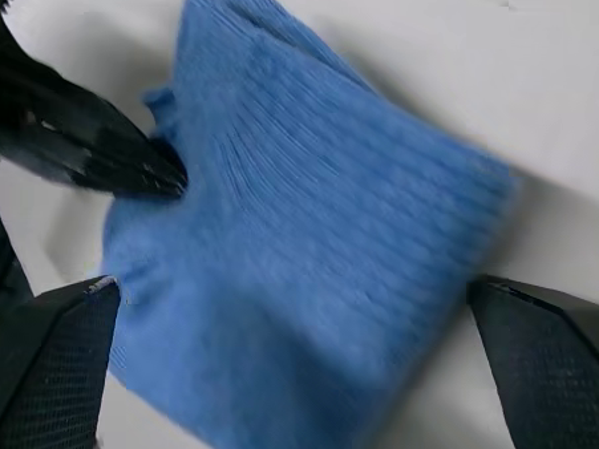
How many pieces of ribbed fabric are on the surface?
One piece
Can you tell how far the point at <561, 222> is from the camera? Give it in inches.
3.9 inches
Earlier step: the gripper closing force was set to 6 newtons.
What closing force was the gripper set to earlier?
The gripper closing force was set to 6 newtons.
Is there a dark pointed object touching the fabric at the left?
Yes, a dark pointed object is touching the fabric at the left.
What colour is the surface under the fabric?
Off-white
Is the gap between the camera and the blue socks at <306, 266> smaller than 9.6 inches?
Yes
